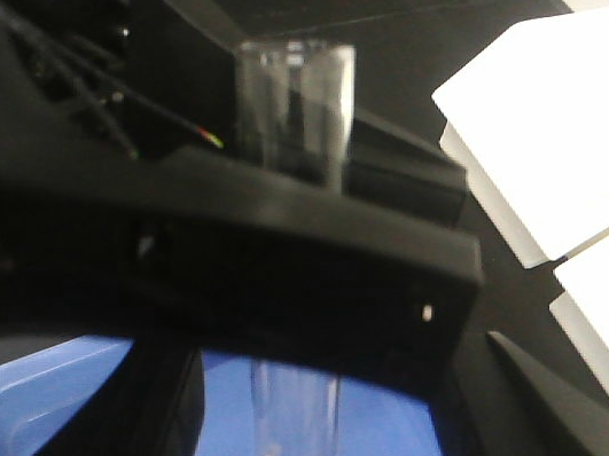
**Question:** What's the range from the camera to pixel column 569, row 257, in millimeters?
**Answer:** 387 mm

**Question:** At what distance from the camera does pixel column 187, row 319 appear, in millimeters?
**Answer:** 77 mm

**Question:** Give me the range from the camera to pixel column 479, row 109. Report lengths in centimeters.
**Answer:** 46.2 cm

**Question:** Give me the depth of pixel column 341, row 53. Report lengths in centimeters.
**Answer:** 8.6 cm

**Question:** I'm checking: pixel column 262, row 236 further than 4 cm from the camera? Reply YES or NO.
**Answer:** YES

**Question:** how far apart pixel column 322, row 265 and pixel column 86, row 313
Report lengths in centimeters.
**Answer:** 3.2 cm

